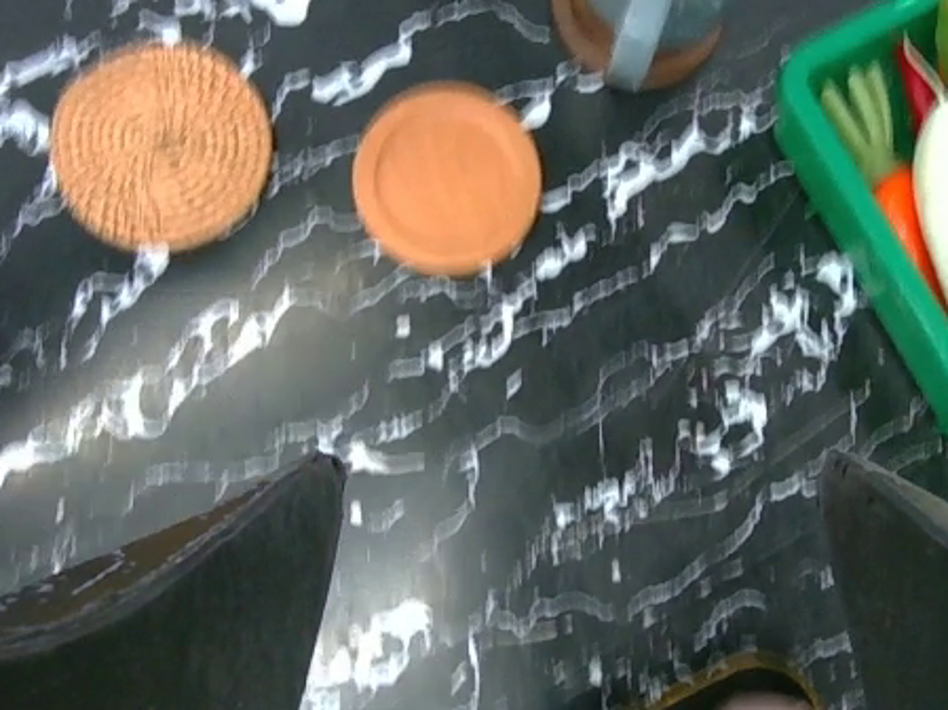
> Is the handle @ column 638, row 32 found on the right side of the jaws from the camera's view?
yes
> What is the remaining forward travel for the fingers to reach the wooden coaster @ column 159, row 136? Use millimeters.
About 250 mm.
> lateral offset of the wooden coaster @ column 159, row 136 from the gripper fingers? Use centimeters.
Should be 20.0 cm to the left.
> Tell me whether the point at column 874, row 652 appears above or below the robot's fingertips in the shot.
The point at column 874, row 652 appears below the robot's fingertips in the shot.
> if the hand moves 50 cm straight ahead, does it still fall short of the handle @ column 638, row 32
no
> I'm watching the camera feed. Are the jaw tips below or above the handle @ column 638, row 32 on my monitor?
The jaw tips appear below the handle @ column 638, row 32 in the image.
